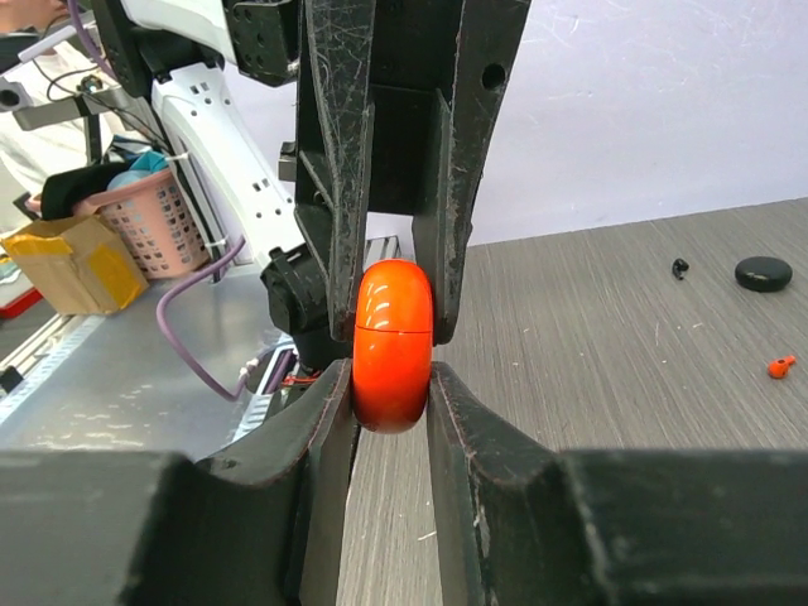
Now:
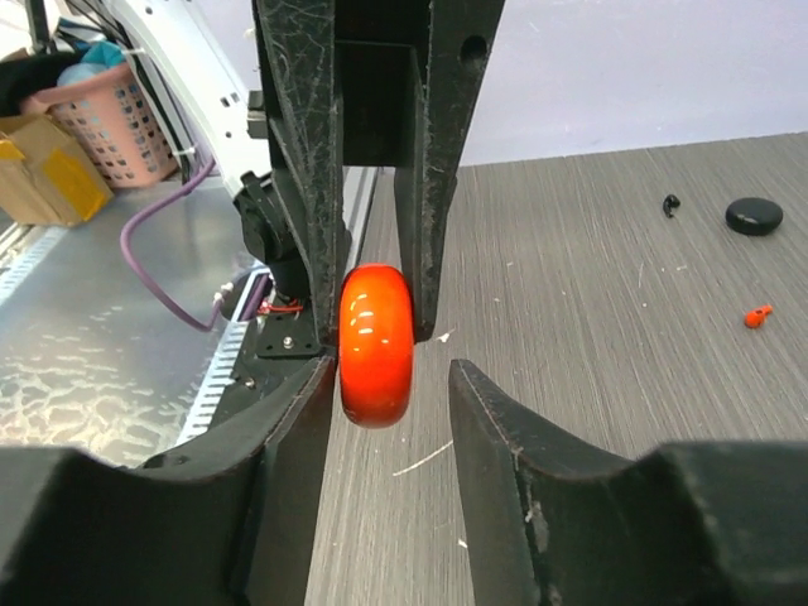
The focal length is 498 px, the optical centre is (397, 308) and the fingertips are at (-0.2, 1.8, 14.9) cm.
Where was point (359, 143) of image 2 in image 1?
[379, 187]
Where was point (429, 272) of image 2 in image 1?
[452, 262]
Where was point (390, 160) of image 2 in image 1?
[409, 206]
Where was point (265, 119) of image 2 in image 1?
[296, 157]
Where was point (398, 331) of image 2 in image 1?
[417, 324]
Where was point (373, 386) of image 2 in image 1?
[389, 385]
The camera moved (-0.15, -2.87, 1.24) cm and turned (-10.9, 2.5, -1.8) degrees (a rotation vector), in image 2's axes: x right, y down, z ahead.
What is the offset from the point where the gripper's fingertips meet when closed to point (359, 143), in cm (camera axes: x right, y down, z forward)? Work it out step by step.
Match in image 1: (379, 187)
Lens distortion: small
With the camera's turn undone = (379, 187) rotated by (10.9, -2.5, 1.8) degrees = (361, 79)
Parallax in y = 79 − 143 = -64 px
Pixels from centre = 79 − 308 = -229 px
Depth = (focal length × move down − pixels from centre × move ahead) / parallax = (498 × (-2.87) − (-229) × 1.24) / (-64) = (-1429.26 − (-283.96)) / (-64) = -1145.3 / (-64) = 17.9 cm
Right of the camera = (x − centre x) × depth / focal length = (359 − 397) × 17.9 / 498 = -1.4 cm
Down from the camera = (y − centre y) × depth / focal length = (143 − 308) × 17.9 / 498 = -5.9 cm
From the fingertips = (right, down, depth) − fingertips = (-1.4, -5.9, 17.9) − (-0.2, 1.8, 14.9) = (-1.2, -7.7, 3.0) cm
Between the fingers? no
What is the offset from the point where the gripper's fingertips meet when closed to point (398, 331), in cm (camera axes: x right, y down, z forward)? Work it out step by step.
Match in image 1: (417, 324)
Lens distortion: small
With the camera's turn undone = (417, 324) rotated by (10.9, -2.5, 1.8) degrees = (396, 229)
Parallax in y = 229 − 331 = -102 px
Pixels from centre = 229 − 308 = -79 px
Depth = (focal length × move down − pixels from centre × move ahead) / parallax = (498 × (-2.87) − (-79) × 1.24) / (-102) = (-1429.26 − (-97.96)) / (-102) = -1331.3 / (-102) = 13.1 cm
Right of the camera = (x − centre x) × depth / focal length = (398 − 397) × 13.1 / 498 = 0.0 cm
Down from the camera = (y − centre y) × depth / focal length = (331 − 308) × 13.1 / 498 = 0.6 cm
From the fingertips = (right, down, depth) − fingertips = (0.0, 0.6, 13.1) − (-0.2, 1.8, 14.9) = (0.2, -1.2, -1.8) cm
Between the fingers? no
